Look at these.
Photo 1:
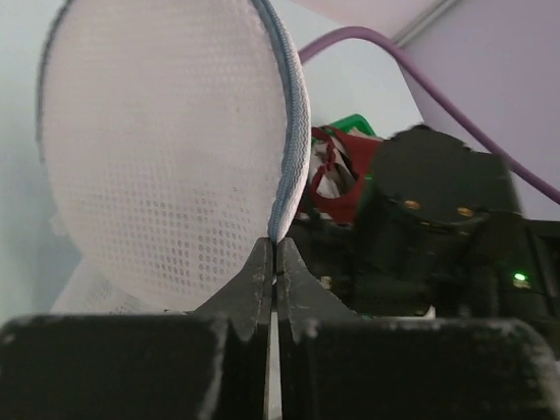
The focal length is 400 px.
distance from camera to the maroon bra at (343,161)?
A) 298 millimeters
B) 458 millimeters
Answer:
B
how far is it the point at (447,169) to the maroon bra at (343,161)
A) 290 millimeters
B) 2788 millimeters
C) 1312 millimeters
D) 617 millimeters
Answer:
A
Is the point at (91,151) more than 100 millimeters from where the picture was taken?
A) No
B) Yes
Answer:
B
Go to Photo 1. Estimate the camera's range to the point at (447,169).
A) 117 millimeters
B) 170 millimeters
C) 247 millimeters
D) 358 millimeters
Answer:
B
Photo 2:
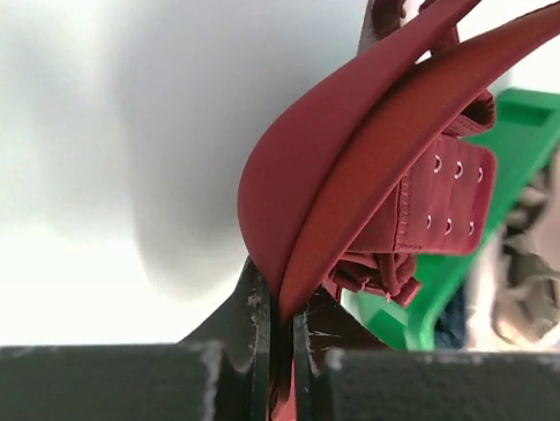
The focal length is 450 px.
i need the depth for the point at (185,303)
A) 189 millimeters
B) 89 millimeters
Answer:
A
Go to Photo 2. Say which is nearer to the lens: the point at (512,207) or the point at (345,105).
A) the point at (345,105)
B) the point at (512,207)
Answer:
A
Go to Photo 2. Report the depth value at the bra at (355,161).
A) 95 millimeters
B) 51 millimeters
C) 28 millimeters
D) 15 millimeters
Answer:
A
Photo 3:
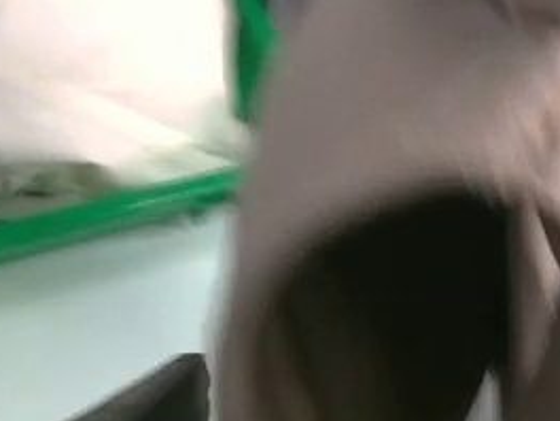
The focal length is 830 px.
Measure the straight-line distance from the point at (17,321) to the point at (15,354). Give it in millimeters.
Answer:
16 millimeters.
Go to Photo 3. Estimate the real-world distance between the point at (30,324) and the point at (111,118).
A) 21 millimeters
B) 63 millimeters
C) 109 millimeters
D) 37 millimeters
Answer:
C
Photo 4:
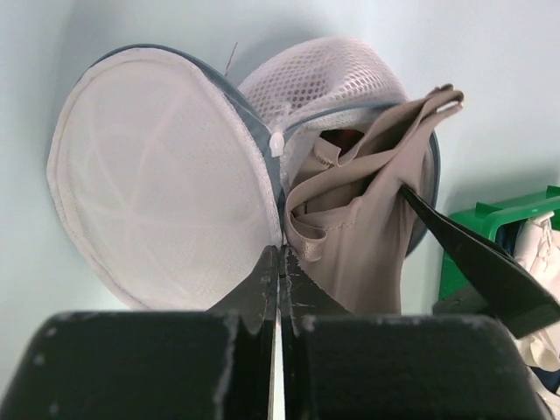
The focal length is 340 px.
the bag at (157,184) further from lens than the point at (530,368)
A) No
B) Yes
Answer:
A
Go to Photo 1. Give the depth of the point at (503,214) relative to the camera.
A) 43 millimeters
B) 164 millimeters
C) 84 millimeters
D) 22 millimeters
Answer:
B
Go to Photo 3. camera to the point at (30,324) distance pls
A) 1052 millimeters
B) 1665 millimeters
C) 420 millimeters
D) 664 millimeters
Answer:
C
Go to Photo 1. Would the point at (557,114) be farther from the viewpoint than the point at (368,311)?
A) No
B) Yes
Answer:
B
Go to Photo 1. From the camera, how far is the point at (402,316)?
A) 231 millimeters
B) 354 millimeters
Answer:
A
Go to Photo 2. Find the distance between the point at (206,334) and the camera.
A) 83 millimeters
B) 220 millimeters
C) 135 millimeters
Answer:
A
